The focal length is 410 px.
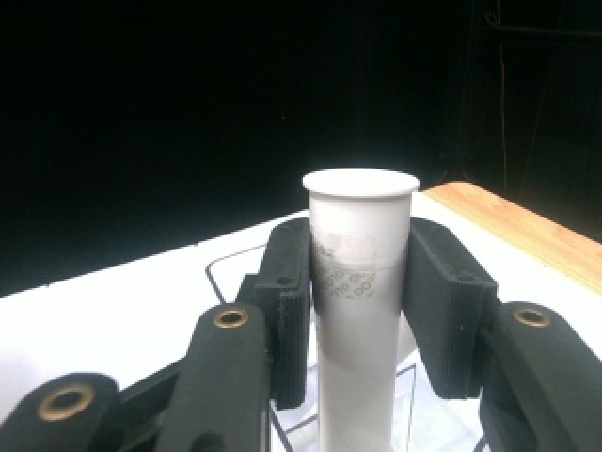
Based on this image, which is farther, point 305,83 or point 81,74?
point 305,83

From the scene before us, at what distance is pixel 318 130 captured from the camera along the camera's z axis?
1028mm

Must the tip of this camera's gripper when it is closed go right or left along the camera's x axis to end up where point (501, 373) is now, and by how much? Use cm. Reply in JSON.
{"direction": "right", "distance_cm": 2.1}

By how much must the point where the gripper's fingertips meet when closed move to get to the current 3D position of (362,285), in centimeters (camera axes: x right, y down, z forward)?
(0.1, 0.4, -2.5)

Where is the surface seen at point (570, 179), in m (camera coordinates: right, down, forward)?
(0.885, -0.151, 1.302)

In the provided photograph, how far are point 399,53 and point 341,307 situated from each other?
1.133 meters

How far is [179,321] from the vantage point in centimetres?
30.8

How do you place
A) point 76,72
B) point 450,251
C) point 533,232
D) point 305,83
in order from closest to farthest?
point 450,251
point 533,232
point 76,72
point 305,83

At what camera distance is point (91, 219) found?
2.682 ft

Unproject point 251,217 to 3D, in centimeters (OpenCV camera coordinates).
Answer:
(-12.1, -2.1, 100.9)

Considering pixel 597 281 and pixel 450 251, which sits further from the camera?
pixel 597 281

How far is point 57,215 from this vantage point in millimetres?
784

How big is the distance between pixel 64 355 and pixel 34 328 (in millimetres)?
44

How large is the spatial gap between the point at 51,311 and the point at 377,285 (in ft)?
1.056

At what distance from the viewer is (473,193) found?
0.493 m

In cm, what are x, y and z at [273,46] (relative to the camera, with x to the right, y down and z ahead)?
(-5.8, -38.9, 88.4)

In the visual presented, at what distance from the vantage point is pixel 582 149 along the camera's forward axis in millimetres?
1253

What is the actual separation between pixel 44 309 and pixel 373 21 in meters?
0.964

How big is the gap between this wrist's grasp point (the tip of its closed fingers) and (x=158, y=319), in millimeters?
240

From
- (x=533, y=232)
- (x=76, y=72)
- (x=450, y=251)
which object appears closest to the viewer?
(x=450, y=251)

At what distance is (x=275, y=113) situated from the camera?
0.945 meters

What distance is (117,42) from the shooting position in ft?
2.389

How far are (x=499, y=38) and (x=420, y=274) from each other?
1.286m

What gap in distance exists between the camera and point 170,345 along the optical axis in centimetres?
28.8

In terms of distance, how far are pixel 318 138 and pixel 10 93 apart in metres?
0.633

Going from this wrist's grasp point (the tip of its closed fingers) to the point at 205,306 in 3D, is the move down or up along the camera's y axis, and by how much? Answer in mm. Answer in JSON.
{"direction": "down", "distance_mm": 54}

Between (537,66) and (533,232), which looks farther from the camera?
(537,66)
